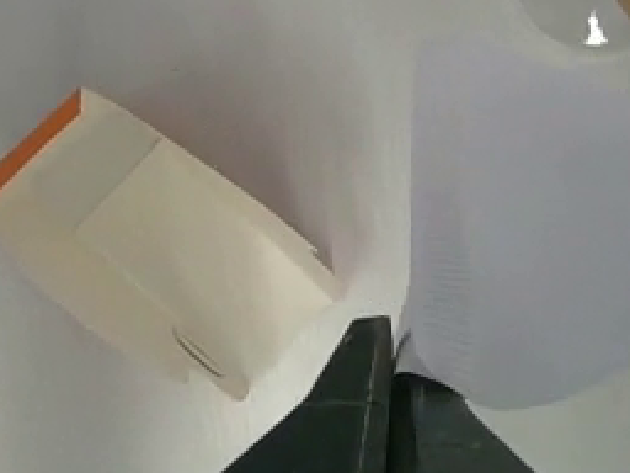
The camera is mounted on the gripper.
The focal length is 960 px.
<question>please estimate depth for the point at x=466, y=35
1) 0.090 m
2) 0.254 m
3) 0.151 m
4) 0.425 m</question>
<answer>4</answer>
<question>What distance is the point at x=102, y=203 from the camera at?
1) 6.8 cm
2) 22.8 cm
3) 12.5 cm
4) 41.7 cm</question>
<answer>4</answer>
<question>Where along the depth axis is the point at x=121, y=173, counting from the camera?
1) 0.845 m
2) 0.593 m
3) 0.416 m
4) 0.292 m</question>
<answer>3</answer>
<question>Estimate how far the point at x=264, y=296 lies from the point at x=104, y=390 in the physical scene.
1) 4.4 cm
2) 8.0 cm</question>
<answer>2</answer>
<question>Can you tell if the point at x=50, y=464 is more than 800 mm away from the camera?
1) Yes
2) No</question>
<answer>2</answer>
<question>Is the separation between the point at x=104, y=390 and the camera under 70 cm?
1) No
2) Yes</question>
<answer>2</answer>
